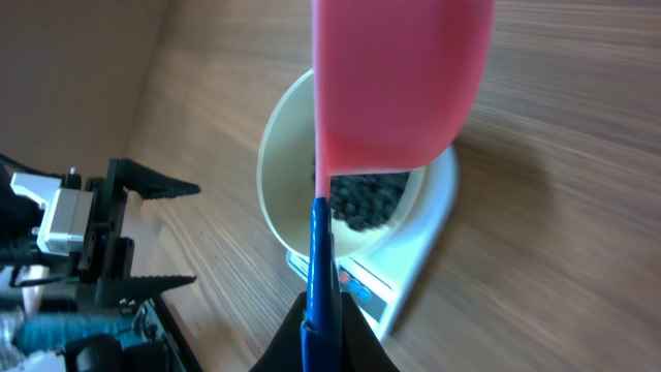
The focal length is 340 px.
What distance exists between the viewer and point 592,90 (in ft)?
0.805

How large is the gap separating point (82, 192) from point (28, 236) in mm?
72

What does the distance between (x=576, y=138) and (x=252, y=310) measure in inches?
16.67

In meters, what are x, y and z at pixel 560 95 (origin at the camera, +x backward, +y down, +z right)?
(-0.258, -0.070, 0.182)

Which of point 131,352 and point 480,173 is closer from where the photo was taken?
point 480,173

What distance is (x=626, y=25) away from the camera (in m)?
0.237

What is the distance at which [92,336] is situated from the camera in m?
0.493

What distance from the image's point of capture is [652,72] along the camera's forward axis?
0.739 feet

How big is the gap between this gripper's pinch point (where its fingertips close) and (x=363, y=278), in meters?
0.246

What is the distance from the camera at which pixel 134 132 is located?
86.5cm

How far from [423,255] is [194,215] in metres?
0.448

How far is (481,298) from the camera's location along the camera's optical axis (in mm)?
278

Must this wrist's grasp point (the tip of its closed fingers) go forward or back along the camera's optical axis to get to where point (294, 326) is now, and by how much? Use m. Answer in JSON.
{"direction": "back", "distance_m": 0.024}

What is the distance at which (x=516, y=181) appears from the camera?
0.271m

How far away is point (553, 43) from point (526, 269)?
18.1 centimetres

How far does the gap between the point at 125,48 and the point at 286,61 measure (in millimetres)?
554

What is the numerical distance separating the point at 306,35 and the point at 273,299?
1.193 feet

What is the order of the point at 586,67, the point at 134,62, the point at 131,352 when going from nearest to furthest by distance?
1. the point at 586,67
2. the point at 131,352
3. the point at 134,62

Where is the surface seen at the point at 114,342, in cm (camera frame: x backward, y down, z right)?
(-50.4, 23.9, -32.4)

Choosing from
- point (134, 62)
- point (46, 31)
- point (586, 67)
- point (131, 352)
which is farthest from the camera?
point (134, 62)

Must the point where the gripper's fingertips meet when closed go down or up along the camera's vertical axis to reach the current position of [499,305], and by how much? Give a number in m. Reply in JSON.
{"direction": "down", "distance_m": 0.062}

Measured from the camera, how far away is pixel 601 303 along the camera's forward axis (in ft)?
0.748

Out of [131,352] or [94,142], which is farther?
[94,142]

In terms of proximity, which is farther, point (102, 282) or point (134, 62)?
point (134, 62)

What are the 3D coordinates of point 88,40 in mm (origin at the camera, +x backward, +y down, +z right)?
(-754, -328, -543)

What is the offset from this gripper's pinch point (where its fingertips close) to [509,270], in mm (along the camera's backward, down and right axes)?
(-172, 33, 147)

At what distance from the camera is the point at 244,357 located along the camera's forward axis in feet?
1.542
